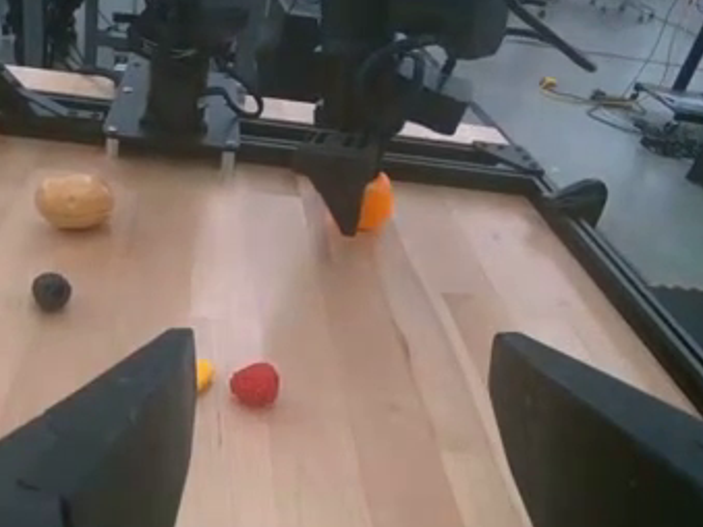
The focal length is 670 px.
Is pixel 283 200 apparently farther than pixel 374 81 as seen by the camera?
Yes

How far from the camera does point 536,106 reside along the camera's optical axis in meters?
4.093

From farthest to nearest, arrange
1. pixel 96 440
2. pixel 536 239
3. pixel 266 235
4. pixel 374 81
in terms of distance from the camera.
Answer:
pixel 536 239 → pixel 266 235 → pixel 374 81 → pixel 96 440

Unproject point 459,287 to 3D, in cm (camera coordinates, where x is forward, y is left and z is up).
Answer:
(53.4, -8.2, -1.8)

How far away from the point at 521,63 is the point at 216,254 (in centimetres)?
477.2

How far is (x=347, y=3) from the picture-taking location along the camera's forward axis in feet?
1.530

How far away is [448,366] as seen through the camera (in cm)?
44.8

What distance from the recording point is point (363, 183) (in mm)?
518

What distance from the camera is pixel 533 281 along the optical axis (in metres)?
0.566

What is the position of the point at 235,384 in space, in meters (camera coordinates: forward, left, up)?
(0.374, 0.066, -0.068)

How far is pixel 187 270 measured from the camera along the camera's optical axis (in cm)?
47.0

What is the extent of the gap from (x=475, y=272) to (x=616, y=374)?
0.131 metres

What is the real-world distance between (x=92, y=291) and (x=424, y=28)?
281mm

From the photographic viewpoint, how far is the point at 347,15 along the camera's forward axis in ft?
1.545

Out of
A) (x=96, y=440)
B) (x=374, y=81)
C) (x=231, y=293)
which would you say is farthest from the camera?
(x=374, y=81)

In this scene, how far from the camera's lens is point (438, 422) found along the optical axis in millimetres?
400

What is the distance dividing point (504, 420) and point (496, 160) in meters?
0.658

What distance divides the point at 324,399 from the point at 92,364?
13.7 centimetres

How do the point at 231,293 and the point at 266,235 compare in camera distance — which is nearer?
the point at 231,293

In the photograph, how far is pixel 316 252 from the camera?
1.733 ft

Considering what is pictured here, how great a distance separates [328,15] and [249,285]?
0.655 feet

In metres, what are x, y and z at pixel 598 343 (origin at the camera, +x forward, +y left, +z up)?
(0.510, -0.177, -0.058)
